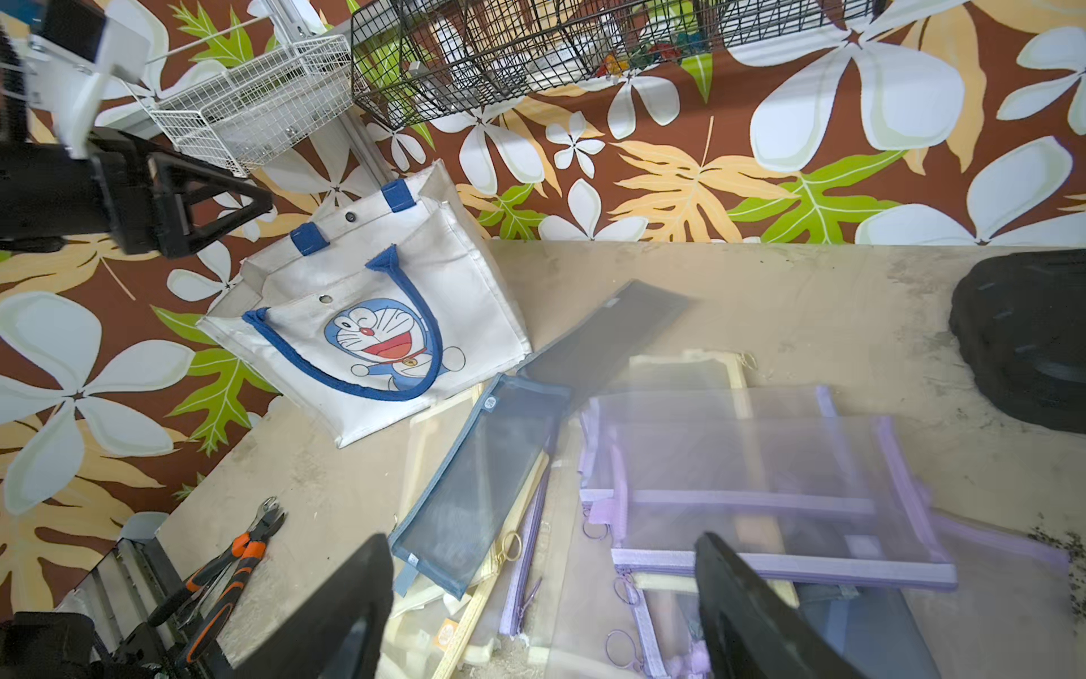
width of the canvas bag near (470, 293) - 313 millimeters
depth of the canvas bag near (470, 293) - 474 millimeters
